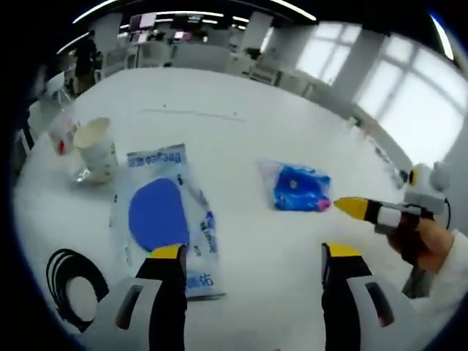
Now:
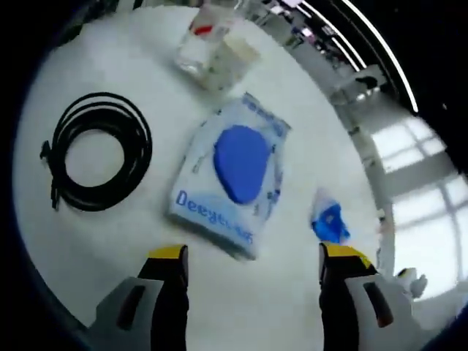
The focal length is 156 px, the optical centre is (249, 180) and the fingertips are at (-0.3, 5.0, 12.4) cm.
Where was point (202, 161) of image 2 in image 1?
[129, 249]
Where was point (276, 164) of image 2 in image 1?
[192, 191]
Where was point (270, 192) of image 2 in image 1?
[202, 223]
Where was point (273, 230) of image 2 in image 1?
[230, 250]
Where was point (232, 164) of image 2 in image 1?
[152, 231]
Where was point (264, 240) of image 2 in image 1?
[225, 268]
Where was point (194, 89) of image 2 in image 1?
[94, 191]
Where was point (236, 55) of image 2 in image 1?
[86, 147]
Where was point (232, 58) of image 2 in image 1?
[88, 150]
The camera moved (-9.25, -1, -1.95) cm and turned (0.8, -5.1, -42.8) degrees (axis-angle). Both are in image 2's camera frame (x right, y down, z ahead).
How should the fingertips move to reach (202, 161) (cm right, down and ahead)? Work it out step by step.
Match in image 1: (129, 249)
Lens distortion: too large to triangulate
Depth: about 15.4 cm
Right of the camera: about -4.8 cm
Down from the camera: about -1.9 cm
Offset = (right, down, depth) - fingertips = (-4.8, -1.9, 15.4) - (-0.3, 5.0, 12.4) = (-4.5, -6.9, 3.0) cm
Between the fingers? no
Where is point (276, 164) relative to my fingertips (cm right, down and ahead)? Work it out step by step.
Match in image 1: (192, 191)
Lens distortion: small
With the camera's turn undone = (192, 191) rotated by (-0.8, 5.1, 42.8) degrees = (213, 157)
Disparity in x = 213 - 276 = -63 px
Pixels from centre = 213 - 249 = -36 px
Depth = (focal length * move right - pixels from centre * move ahead) / disparity = (156 * (-9.25) - (-36) * (-1.95)) / (-63) = (-1443 - 70.2) / (-63) = -1513.2 / (-63) = 24.0 cm
Right of the camera: about 4.3 cm
Down from the camera: about -2.4 cm
Offset = (right, down, depth) - fingertips = (4.3, -2.4, 24.0) - (-0.3, 5.0, 12.4) = (4.6, -7.4, 11.6) cm
Between the fingers? no
